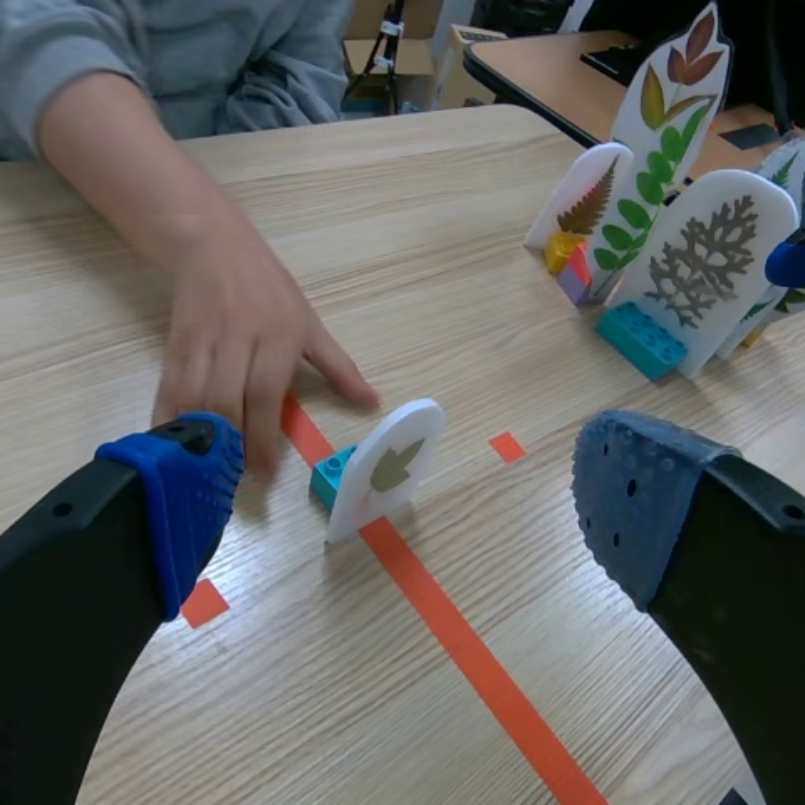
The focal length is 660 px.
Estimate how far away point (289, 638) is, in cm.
31.6
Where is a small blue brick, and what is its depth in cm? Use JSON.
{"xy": [646, 344], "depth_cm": 50.7}
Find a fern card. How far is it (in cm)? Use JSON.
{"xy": [669, 108], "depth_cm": 47.9}
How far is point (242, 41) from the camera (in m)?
0.601
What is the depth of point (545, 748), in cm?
30.9
